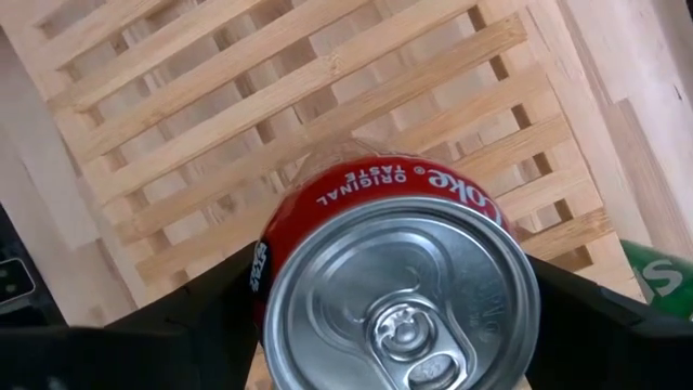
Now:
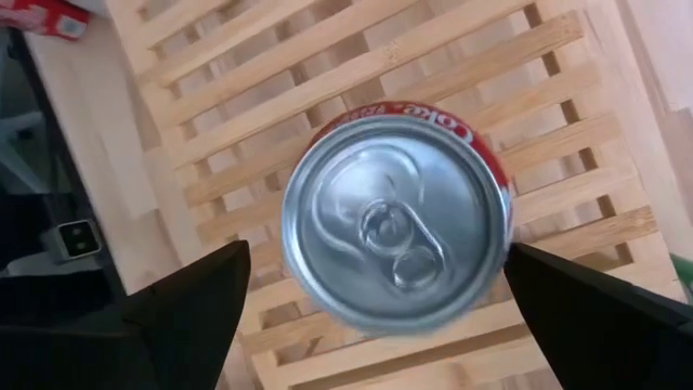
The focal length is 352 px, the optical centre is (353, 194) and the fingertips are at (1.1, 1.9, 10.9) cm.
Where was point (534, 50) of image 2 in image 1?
[482, 54]
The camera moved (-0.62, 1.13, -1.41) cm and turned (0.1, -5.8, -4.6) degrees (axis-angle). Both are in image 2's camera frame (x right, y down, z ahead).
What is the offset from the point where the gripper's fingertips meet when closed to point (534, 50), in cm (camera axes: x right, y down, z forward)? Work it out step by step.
In image 1: (482, 54)
Lens distortion: small, but the point shifts too little to triangulate reliably
Depth ≈ 18.5 cm
Right of the camera ≈ 9.6 cm
Down from the camera ≈ -7.7 cm
Offset = (right, down, depth) - fingertips = (9.6, -7.7, 18.5) - (1.1, 1.9, 10.9) = (8.5, -9.6, 7.6) cm
Is that point where the fingertips would close? no
